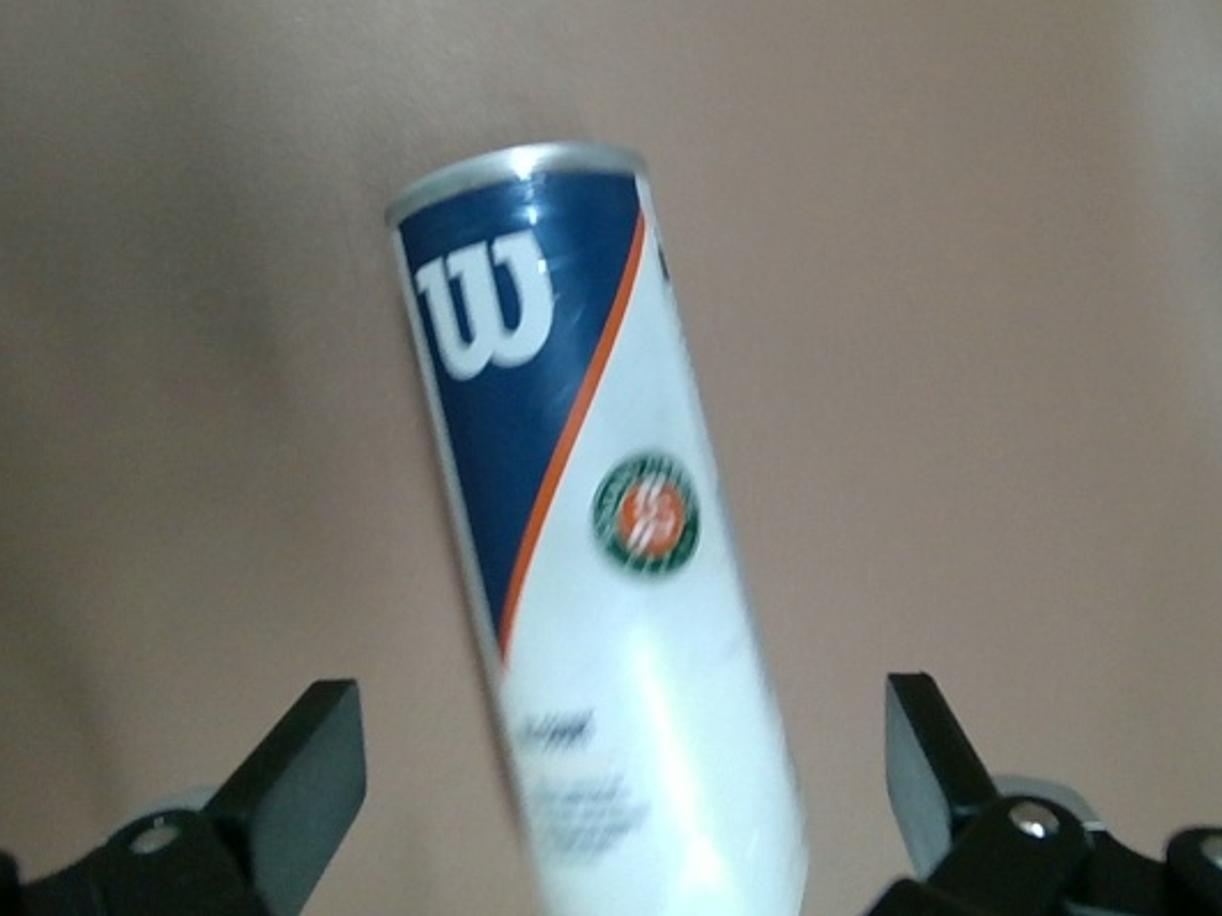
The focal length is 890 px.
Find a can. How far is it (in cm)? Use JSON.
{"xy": [601, 546], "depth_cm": 19.5}
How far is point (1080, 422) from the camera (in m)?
0.313
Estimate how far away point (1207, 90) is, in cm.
34.1
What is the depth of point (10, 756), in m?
0.213
